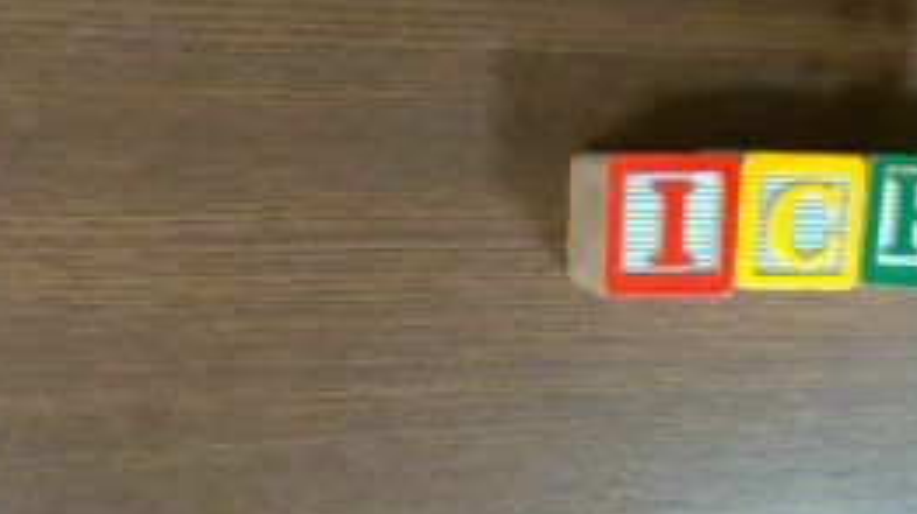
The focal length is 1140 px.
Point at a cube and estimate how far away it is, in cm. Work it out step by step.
Location: (649, 201)
Endpoints: (572, 225), (729, 225)
Apparent size = 729 - 572 = 157 px
True size ~ 3.5 cm
Distance = focal length * true size / apparent size = 1140 * 3.5 / 157 = 25.4 cm
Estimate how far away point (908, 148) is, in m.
0.29
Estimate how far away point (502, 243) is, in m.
0.27
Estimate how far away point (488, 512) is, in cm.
28.1
